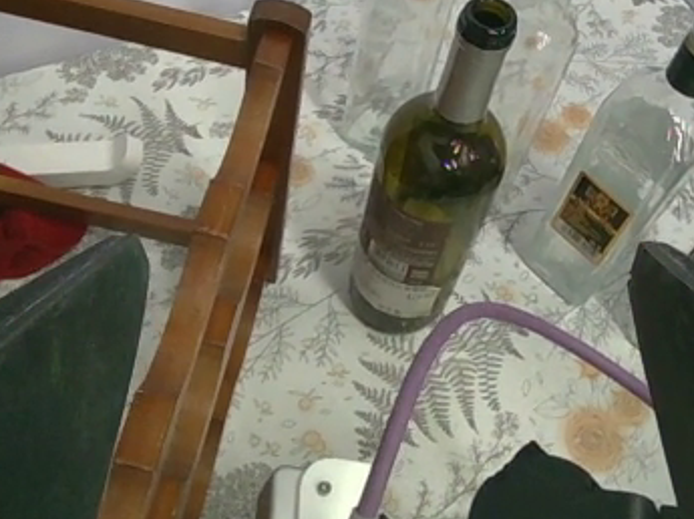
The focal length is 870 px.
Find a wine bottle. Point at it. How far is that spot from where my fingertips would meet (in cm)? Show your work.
Where the fingertips would meet: at (391, 257), depth ≈ 14.9 cm
Wine bottle: at (445, 143), depth ≈ 47.2 cm
Ahead = object depth - fingertip depth = 47.2 - 14.9 = 32.3 cm
Right of the fingertips ≈ 2.4 cm
Down from the fingertips ≈ -2.1 cm
Straight-line distance = sqrt(ahead^2 + right^2 + down^2) = sqrt(32.3^2 + 2.4^2 + (-2.1)^2) = 32.5 cm
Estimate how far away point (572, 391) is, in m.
0.622
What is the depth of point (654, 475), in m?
0.594
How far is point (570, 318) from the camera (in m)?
0.657
